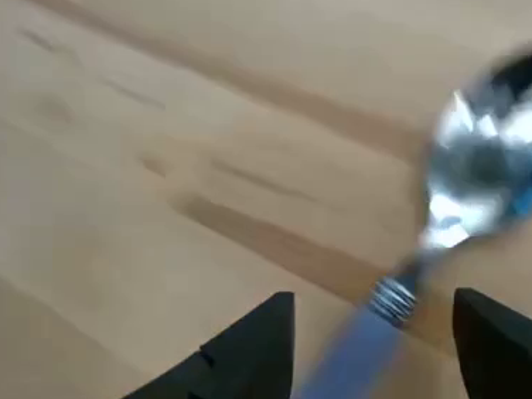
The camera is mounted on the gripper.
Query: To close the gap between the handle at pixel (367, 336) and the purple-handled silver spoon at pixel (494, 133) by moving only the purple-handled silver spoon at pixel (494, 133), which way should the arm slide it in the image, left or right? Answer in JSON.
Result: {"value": "left"}
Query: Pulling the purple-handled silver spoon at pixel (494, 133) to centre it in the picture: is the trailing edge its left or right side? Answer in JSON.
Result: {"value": "right"}
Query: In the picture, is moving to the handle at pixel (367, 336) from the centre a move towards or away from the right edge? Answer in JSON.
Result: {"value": "towards"}
